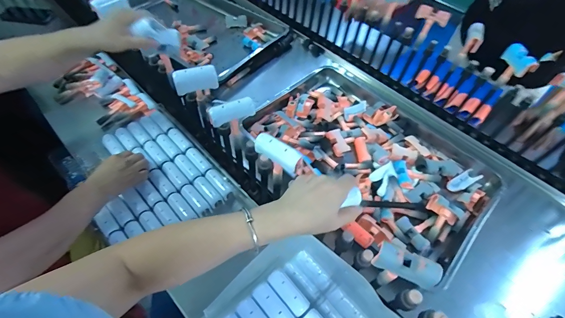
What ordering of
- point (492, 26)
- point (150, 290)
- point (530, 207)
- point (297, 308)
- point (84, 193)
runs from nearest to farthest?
point (150, 290)
point (297, 308)
point (84, 193)
point (530, 207)
point (492, 26)

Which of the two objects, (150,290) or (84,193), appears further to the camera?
(84,193)

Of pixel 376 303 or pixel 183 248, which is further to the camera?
pixel 376 303

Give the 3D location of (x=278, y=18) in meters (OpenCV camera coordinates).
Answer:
(-0.015, -0.570, 1.169)

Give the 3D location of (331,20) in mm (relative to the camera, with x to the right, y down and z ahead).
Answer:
(165, -468, 974)

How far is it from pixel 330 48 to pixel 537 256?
3.047 feet

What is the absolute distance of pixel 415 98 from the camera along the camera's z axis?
929 millimetres

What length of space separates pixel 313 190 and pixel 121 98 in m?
0.674

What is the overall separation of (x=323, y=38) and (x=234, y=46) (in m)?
0.317

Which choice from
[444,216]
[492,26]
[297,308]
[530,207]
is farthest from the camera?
[492,26]

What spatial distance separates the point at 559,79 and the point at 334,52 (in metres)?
0.606

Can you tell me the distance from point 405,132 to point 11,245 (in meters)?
0.857

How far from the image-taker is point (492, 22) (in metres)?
0.972

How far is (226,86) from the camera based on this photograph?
35.30 inches

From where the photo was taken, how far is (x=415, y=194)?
0.686 metres

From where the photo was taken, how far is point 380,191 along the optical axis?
26.92 inches

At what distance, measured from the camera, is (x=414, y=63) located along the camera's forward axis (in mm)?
860

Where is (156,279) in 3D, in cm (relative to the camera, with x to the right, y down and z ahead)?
(-14.5, 13.9, 33.3)

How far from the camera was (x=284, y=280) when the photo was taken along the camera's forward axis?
45.6 cm

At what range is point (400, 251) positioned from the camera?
35.2cm

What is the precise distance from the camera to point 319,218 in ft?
1.158

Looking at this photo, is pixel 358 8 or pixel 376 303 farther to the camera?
pixel 358 8

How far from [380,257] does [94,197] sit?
488mm
